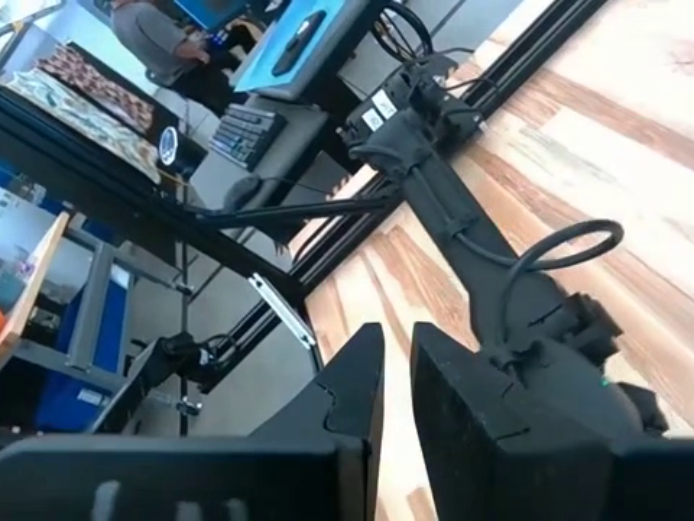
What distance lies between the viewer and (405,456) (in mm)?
538

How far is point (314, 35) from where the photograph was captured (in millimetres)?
1063

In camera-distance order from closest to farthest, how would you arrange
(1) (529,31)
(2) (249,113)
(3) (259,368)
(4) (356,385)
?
(4) (356,385), (1) (529,31), (3) (259,368), (2) (249,113)

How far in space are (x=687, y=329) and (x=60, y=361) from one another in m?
2.53

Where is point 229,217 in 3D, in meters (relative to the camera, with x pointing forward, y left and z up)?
(0.736, 0.183, 0.066)

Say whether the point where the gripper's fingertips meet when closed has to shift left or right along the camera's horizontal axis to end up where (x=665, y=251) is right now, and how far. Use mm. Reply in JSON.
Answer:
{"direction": "right", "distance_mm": 294}

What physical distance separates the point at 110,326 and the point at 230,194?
225.3 centimetres

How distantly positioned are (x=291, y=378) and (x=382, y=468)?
26.4 cm

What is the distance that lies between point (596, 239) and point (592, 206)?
0.153 ft

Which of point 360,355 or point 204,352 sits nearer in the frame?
point 360,355

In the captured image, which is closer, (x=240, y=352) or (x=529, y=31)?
(x=529, y=31)

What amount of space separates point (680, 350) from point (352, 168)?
2.714ft

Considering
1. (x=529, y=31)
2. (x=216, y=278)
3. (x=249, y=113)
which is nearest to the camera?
(x=529, y=31)

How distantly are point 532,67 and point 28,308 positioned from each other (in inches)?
95.38

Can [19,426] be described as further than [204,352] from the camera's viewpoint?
Yes

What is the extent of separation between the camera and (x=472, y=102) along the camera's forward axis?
755 mm

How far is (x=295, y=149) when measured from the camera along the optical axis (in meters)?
1.07

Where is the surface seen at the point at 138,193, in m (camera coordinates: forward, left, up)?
(0.665, 0.294, 0.094)

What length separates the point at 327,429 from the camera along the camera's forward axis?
2.39 inches

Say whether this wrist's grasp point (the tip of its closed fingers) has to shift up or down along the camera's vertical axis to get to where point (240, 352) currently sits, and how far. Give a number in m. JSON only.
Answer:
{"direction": "down", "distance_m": 0.158}

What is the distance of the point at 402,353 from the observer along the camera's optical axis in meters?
0.62

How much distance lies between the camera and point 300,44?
1070 mm

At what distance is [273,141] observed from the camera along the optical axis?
1.18 m

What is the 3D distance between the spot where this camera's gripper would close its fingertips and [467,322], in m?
0.48

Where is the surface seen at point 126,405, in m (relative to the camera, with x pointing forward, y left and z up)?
(0.721, 0.338, -0.223)

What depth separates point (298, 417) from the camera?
0.06 metres

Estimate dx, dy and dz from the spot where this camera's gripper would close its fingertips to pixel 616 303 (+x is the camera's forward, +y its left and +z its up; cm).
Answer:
(34.3, -25.1, -2.2)
